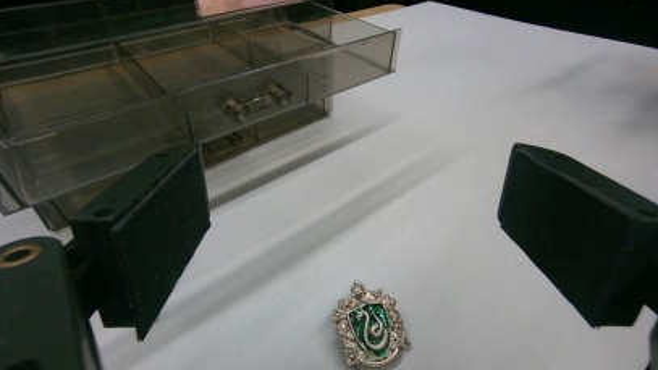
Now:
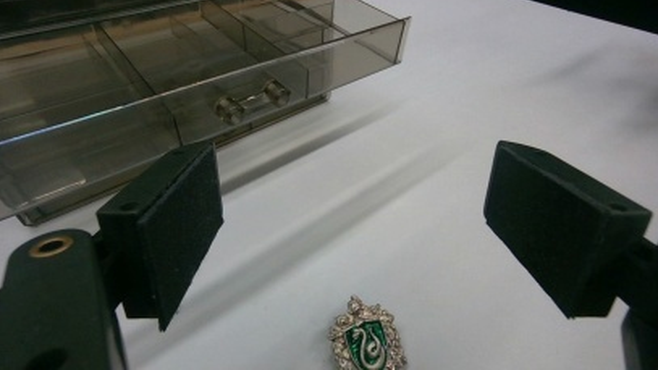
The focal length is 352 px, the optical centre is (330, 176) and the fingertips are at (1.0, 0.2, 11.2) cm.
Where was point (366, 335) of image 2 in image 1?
[369, 316]
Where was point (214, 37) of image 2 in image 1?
[224, 59]
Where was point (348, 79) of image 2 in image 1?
[346, 86]
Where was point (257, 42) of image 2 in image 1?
[262, 57]
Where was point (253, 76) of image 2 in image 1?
[258, 82]
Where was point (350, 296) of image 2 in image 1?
[352, 282]
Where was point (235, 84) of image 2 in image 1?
[241, 87]
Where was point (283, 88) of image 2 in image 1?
[285, 90]
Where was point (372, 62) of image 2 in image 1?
[368, 72]
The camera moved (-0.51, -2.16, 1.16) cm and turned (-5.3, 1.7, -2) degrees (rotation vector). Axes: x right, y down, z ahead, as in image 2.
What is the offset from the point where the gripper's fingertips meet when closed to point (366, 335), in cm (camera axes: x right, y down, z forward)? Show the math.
Same point in image 1: (369, 316)
Lens distortion: small
Without the rotation = (369, 316) rotated by (5.3, -1.7, 2) degrees = (353, 280)
Disparity in y = 280 − 335 = -55 px
Pixels from centre = 280 − 176 = 104 px
Depth = (focal length × move down − pixels from centre × move ahead) ÷ disparity = (352 × (-2.16) − 104 × 1.16) ÷ (-55) = (-760.32 − 120.64) ÷ (-55) = -880.96 ÷ (-55) = 16.0 cm
Right of the camera = (x − centre x) × depth ÷ focal length = (366 − 330) × 16.0 ÷ 352 = 1.6 cm
Down from the camera = (y − centre y) × depth ÷ focal length = (335 − 176) × 16.0 ÷ 352 = 7.2 cm
Offset = (right, down, depth) − fingertips = (1.6, 7.2, 16.0) − (1.0, 0.2, 11.2) = (0.6, 7.0, 4.8) cm
Between the fingers? no
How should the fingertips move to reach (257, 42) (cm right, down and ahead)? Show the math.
Same point in image 1: (262, 57)
Lens distortion: small
Without the rotation = (262, 57) rotated by (5.3, -1.7, 2) degrees = (253, 16)
Disparity in y = 16 − 42 = -26 px
Pixels from centre = 16 − 176 = -160 px
Depth = (focal length × move down − pixels from centre × move ahead) ÷ disparity = (352 × (-2.16) − (-160) × 1.16) ÷ (-26) = (-760.32 − (-185.6)) ÷ (-26) = -574.72 ÷ (-26) = 22.1 cm
Right of the camera = (x − centre x) × depth ÷ focal length = (257 − 330) × 22.1 ÷ 352 = -4.6 cm
Down from the camera = (y − centre y) × depth ÷ focal length = (42 − 176) × 22.1 ÷ 352 = -8.4 cm
Offset = (right, down, depth) − fingertips = (-4.6, -8.4, 22.1) − (1.0, 0.2, 11.2) = (-5.6, -8.6, 10.9) cm
Between the fingers? no
